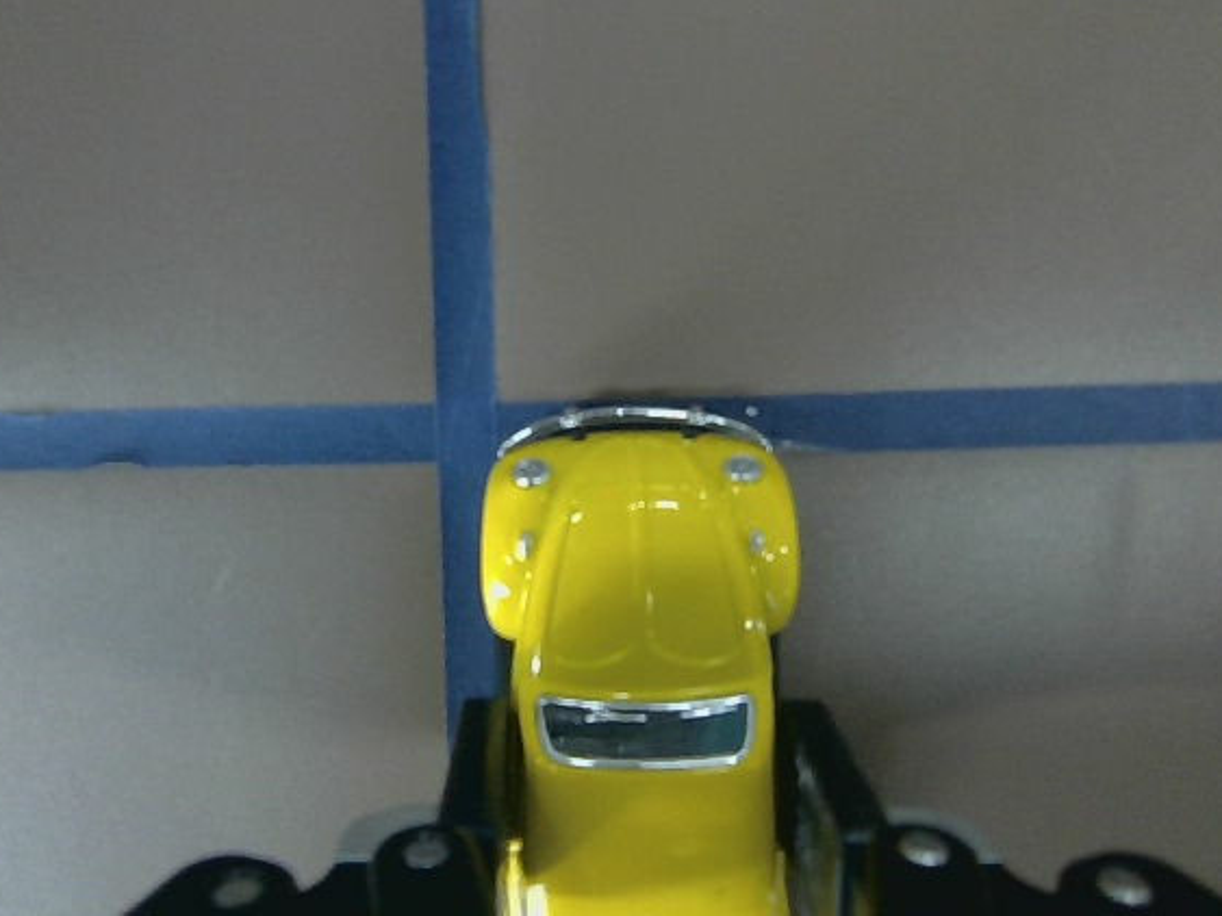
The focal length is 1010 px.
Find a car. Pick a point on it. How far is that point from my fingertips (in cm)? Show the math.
Where the fingertips would meet: pixel (641, 760), depth ≈ 16.0 cm
Car: pixel (637, 524), depth ≈ 14.3 cm
Forward = object depth - fingertip depth = 14.3 - 16.0 = -1.7 cm
Right of the fingertips ≈ -0.2 cm
Down from the fingertips ≈ -4.0 cm
Straight-line distance = sqrt(forward^2 + right^2 + down^2) = sqrt((-1.7)^2 + (-0.2)^2 + (-4.0)^2) = 4.4 cm
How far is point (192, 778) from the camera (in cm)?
17.7
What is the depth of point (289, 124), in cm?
16.5
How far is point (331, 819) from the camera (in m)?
0.177
